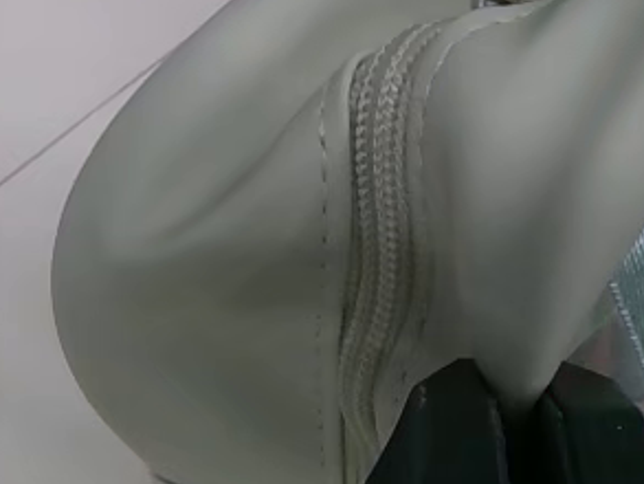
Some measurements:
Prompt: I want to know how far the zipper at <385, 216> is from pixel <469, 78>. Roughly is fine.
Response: 2 centimeters

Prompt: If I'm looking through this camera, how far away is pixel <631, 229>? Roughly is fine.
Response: 9 centimeters

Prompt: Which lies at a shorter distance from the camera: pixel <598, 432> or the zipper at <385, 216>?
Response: pixel <598, 432>

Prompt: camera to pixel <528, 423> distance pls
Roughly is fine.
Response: 8 centimeters

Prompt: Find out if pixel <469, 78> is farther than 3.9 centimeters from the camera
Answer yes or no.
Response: yes

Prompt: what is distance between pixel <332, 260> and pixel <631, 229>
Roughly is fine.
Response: 4 centimeters

